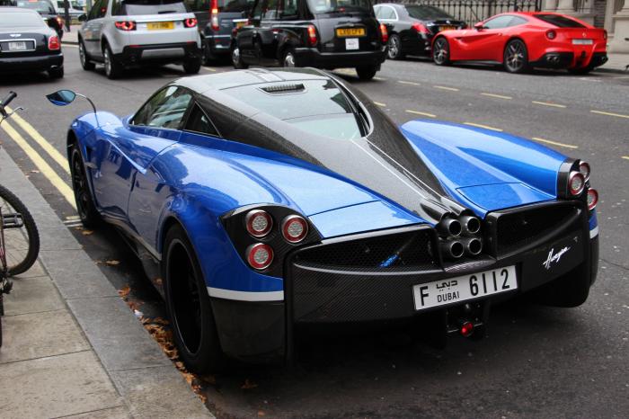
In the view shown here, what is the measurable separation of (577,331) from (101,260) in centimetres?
327

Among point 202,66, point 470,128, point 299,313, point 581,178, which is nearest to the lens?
point 299,313

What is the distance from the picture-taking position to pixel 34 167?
9.02 m

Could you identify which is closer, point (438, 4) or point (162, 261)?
point (162, 261)

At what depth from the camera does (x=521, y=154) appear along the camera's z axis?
455 cm

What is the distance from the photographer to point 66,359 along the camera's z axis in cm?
392

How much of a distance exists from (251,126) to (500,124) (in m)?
7.16

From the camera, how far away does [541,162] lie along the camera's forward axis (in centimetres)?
436

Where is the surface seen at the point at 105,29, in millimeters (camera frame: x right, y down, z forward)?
(-4332, -3736, 17375)

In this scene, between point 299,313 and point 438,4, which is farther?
point 438,4

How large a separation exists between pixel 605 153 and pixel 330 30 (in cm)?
723

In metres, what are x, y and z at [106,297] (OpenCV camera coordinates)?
(-1.19, 0.50, 4.80)

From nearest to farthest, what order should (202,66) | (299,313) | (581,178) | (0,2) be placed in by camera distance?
(299,313) < (581,178) < (202,66) < (0,2)

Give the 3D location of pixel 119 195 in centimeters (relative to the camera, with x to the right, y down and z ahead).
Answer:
(-122, -9, 521)

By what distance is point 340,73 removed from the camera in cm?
1814

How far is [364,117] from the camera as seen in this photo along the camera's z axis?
4.68m

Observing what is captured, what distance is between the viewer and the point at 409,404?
3672 mm

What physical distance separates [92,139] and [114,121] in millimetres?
210

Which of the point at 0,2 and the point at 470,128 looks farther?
the point at 0,2

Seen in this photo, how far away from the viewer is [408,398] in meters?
3.72

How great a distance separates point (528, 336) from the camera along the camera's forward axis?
4309 millimetres

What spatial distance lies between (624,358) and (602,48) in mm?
14420

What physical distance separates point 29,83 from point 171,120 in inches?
519
